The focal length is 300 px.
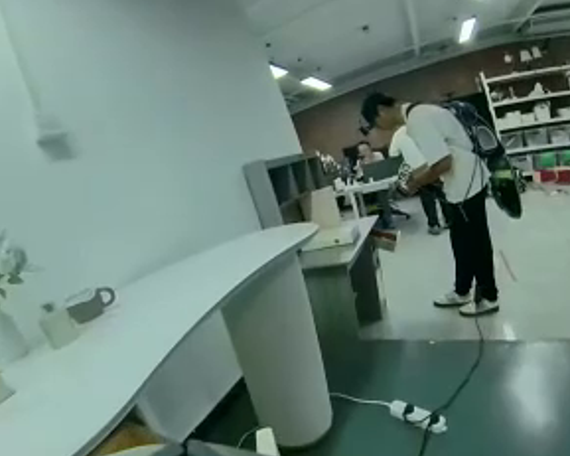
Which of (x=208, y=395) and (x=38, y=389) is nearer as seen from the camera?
(x=38, y=389)

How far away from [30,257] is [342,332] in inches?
60.07

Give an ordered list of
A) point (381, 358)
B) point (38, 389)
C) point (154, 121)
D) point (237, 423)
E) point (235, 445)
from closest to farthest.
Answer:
point (38, 389)
point (235, 445)
point (237, 423)
point (154, 121)
point (381, 358)

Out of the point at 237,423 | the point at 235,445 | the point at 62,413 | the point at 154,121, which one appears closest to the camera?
the point at 62,413

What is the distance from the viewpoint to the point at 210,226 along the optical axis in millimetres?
1323

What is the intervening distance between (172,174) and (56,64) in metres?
0.611

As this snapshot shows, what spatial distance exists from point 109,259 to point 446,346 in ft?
4.882

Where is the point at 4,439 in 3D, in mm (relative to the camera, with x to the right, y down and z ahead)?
(-314, 238, 184)

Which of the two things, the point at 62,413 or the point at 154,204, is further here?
the point at 154,204

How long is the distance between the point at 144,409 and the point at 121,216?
721 mm

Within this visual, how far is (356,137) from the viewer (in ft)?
17.202

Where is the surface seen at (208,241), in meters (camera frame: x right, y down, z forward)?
(-0.333, 0.055, 1.292)

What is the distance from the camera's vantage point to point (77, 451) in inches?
6.91

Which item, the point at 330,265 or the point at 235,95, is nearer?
the point at 330,265

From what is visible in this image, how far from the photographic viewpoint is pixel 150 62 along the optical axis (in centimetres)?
122.7

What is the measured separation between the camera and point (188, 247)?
1175 millimetres

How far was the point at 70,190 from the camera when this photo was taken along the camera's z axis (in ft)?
2.539

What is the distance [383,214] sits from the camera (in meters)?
4.694

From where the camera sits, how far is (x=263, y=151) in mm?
1928

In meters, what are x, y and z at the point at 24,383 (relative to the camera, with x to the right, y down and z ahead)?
(-0.417, 0.244, 0.316)

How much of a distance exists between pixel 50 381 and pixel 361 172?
437.5 centimetres

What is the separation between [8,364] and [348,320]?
1.531m

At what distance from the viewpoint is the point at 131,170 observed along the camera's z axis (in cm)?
100.3
